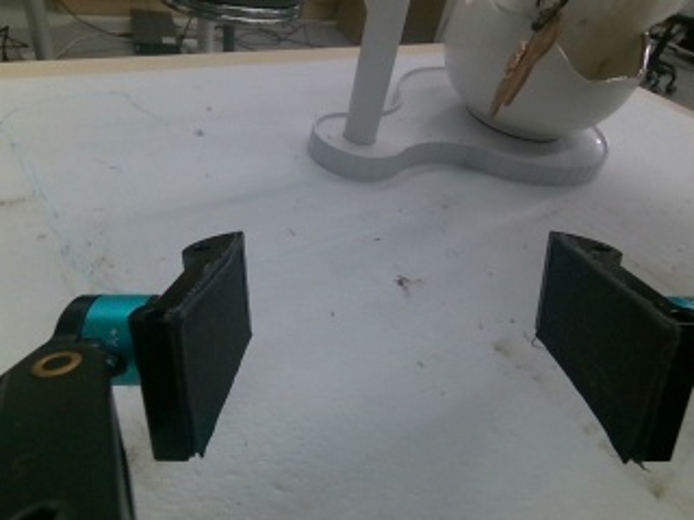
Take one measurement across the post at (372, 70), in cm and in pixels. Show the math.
Physical size ≈ 1.9 cm
Edge pixels: (356, 68), (390, 73)
Size in pixels = √((390 − 356)² + (73 − 68)²) = 34 px
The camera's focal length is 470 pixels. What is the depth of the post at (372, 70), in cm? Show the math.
Depth = focal length × physical size ÷ size in pixels = 470 × 1.9 ÷ 34 = 26.3 cm
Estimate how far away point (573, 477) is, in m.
0.159
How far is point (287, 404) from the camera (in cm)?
15.8
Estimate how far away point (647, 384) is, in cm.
7.4
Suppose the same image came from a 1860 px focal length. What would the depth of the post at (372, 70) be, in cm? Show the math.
Depth = focal length × physical size ÷ size in pixels = 1860 × 1.9 ÷ 34 = 103.9 cm
